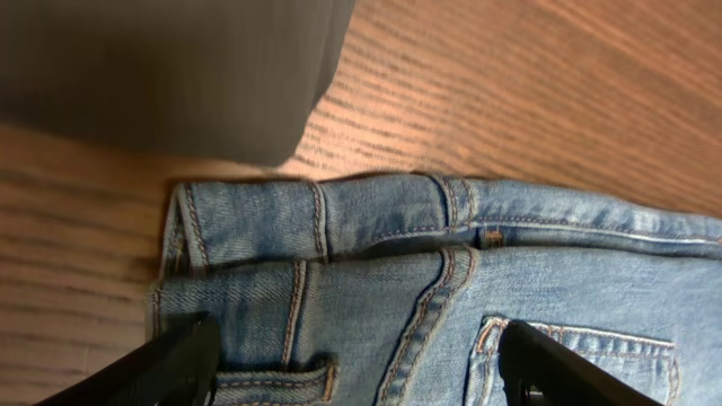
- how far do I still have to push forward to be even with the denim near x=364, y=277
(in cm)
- About 2.8 cm along the axis.
